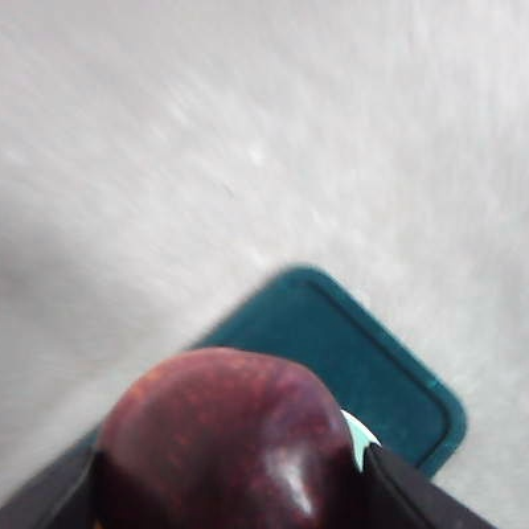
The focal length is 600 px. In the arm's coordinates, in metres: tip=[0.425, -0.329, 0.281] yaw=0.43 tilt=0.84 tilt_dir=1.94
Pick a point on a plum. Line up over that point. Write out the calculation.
Plum: at (229, 491)
Spot straight below the gripper: (238, 462)
Offset right in the picture ≈ -0.002 m
Offset up in the picture ≈ -0.009 m
Picture right, in the arm's axes = (cos(yaw), sin(yaw)) = (cos(0.43), sin(0.43)) = (0.909, 0.417)
Picture up, in the arm's axes = (-sin(yaw), cos(yaw)) = (-0.417, 0.909)
Move = offset right * picture right + offset up * picture up = -0.002 * (0.909, 0.417) + (-0.009) * (-0.417, 0.909) = (0.002, -0.009) m
Goal = tip + move = (0.425, -0.329) + (0.002, -0.009) = (0.427, -0.338) m
Length of the move = sqrt(0.002^2 + (-0.009)^2) = 0.009 m
Lined up already (within 0.02 m)? 0.009 < 0.02, so yes
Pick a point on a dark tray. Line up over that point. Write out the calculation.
Dark tray: at (329, 331)
Spot straight below the gripper: (238, 462)
Offset right in the picture ≈ 0.082 m
Offset up in the picture ≈ 0.153 m
Picture right, in the arm's axes = (cos(yaw), sin(yaw)) = (cos(0.43), sin(0.43)) = (0.909, 0.417)
Picture up, in the arm's axes = (-sin(yaw), cos(yaw)) = (-0.417, 0.909)
Move = offset right * picture right + offset up * picture up = 0.082 * (0.909, 0.417) + 0.153 * (-0.417, 0.909) = (0.011, 0.173) m
Goal = tip + move = (0.425, -0.329) + (0.011, 0.173) = (0.436, -0.156) m
Length of the move = sqrt(0.011^2 + 0.173^2) = 0.173 m
Lined up already (within 0.02 m)? 0.173 >= 0.02, so no
